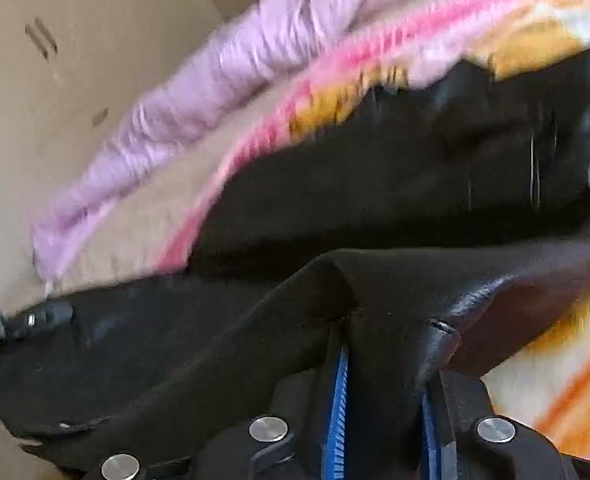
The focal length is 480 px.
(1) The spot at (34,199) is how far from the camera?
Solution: I'd estimate 2071 mm.
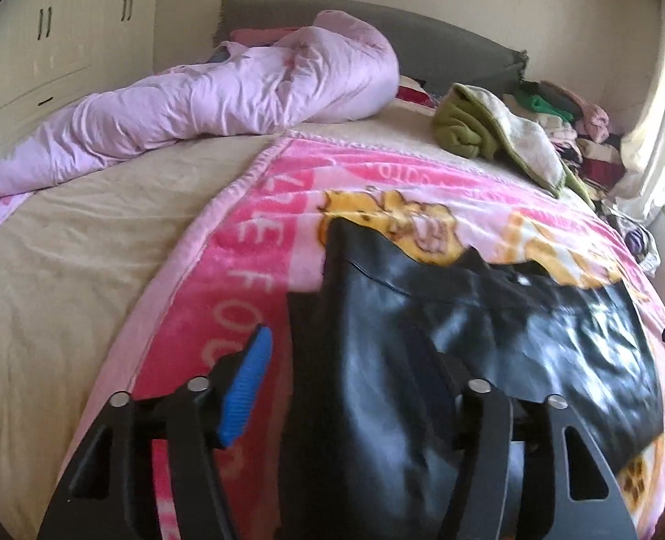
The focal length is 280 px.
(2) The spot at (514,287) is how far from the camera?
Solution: I'd estimate 238 mm.
